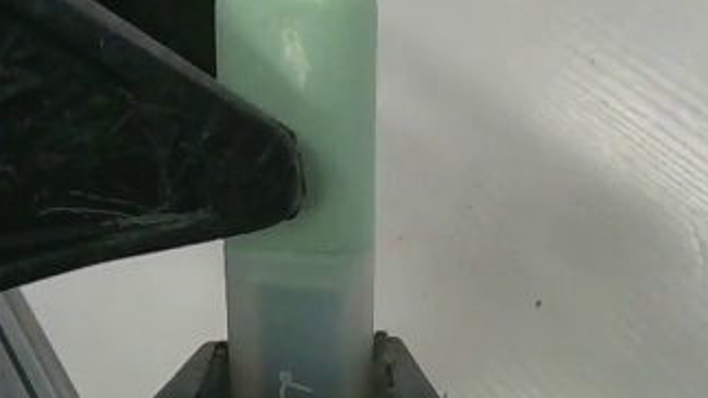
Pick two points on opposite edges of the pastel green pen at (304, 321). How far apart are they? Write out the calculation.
Real size ≈ 2.2 cm
Edge pixels: (228, 321), (372, 321)
Size in pixels = 372 − 228 = 144 px
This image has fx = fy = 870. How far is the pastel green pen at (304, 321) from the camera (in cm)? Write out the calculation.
Depth = focal length × real size / size in pixels = 870 × 2.2 / 144 = 13.3 cm
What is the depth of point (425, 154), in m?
0.32
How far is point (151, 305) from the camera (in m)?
0.39
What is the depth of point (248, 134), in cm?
10.9
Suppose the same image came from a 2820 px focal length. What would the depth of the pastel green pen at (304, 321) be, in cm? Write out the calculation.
Depth = focal length × real size / size in pixels = 2820 × 2.2 / 144 = 43.1 cm
